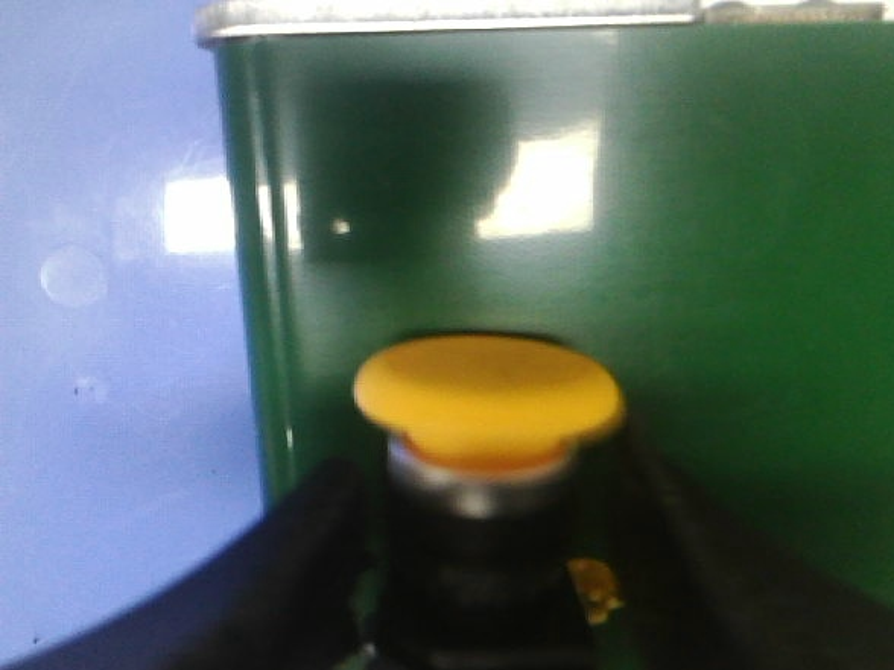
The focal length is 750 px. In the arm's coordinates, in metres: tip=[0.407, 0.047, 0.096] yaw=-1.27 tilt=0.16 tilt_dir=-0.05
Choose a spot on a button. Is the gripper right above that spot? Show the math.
Button: at (487, 398)
Going straight down, the gripper lands at: (484, 547)
Gap right in the image ≈ -0.001 m
Gap up in the image ≈ 0.027 m
Image right, in the arm's axes = (cos(yaw), sin(yaw)) = (cos(-1.27), sin(-1.27)) = (0.296, -0.955)
Image up, in the arm's axes = (-sin(yaw), cos(yaw)) = (0.955, 0.296)
Move = gap right × image right + gap up × image up = -0.001 × (0.296, -0.955) + 0.027 × (0.955, 0.296) = (0.025, 0.009) m
New position = tip + move = (0.407, 0.047) + (0.025, 0.009) = (0.432, 0.056) m
Distance to move = √(0.025² + 0.009²) = 0.027 m
Lined up (within 0.02 m)? 0.027 ≥ 0.02, so no
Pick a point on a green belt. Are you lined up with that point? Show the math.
Green belt: at (730, 303)
Going straight down, the gripper lands at: (484, 547)
Gap right in the image ≈ 0.039 m
Gap up in the image ≈ 0.038 m
Image right, in the arm's axes = (cos(yaw), sin(yaw)) = (cos(-1.27), sin(-1.27)) = (0.296, -0.955)
Image up, in the arm's axes = (-sin(yaw), cos(yaw)) = (0.955, 0.296)
Move = gap right × image right + gap up × image up = 0.039 × (0.296, -0.955) + 0.038 × (0.955, 0.296) = (0.048, -0.026) m
New position = tip + move = (0.407, 0.047) + (0.048, -0.026) = (0.455, 0.021) m
Distance to move = √(0.048² + (-0.026)²) = 0.055 m
Lined up (within 0.02 m)? 0.055 ≥ 0.02, so no
